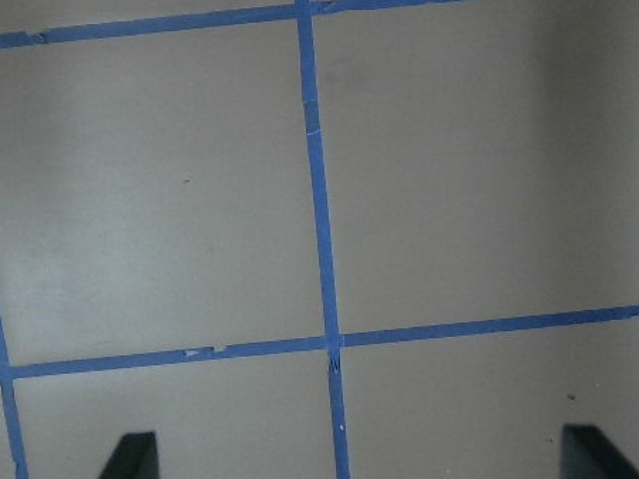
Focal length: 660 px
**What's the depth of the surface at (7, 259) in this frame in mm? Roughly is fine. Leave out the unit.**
477

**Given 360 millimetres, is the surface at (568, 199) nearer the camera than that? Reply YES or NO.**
NO.

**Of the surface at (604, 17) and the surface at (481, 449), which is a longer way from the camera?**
surface at (481, 449)

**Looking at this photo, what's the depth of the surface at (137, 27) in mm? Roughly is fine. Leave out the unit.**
444

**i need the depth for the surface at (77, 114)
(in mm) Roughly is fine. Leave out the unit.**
455

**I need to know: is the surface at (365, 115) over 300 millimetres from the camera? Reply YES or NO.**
YES.

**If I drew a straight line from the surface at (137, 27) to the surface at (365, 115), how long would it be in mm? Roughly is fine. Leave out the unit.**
168

